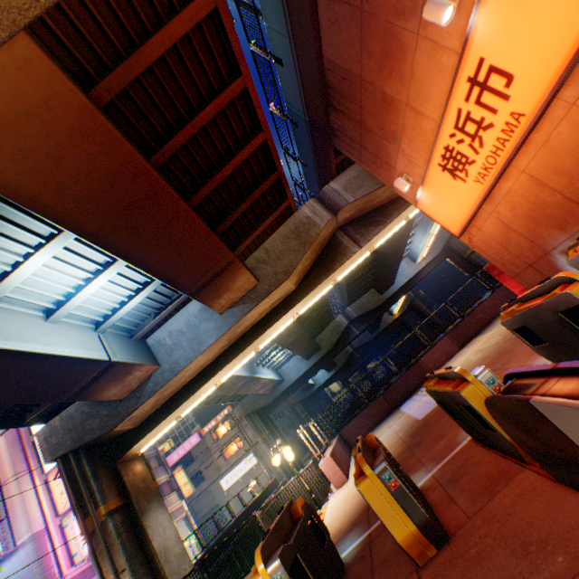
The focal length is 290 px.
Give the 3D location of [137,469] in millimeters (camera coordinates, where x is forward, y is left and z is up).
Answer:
(13273, 6948, -8234)

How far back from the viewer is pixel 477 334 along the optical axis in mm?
14734

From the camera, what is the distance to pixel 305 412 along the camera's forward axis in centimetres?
5575

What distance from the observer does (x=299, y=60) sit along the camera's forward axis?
9.12 metres

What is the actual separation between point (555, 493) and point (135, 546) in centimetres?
1428

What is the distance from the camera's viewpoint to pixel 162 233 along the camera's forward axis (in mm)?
7398

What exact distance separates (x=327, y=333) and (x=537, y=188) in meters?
28.2

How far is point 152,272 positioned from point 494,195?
888cm

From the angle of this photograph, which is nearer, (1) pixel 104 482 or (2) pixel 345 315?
(1) pixel 104 482

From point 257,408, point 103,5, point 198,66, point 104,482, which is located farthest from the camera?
point 257,408

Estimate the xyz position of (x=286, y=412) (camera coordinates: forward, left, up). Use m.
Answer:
(59.06, 0.65, -25.01)

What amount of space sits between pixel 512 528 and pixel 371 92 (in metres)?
8.82

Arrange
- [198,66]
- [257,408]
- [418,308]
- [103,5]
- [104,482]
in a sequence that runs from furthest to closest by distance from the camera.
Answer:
[418,308] → [257,408] → [104,482] → [198,66] → [103,5]

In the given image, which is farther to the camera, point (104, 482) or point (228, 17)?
point (104, 482)

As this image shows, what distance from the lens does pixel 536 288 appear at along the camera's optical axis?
4.40 m

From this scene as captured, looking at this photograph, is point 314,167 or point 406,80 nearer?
point 406,80

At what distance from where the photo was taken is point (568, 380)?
6.61 ft

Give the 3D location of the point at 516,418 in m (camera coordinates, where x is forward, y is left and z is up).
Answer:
(2.57, -2.01, -1.14)

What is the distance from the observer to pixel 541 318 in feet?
14.7

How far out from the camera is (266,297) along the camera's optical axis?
1205cm

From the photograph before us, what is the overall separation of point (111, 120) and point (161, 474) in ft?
124

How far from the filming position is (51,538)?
20.5 m

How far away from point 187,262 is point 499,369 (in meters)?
8.90
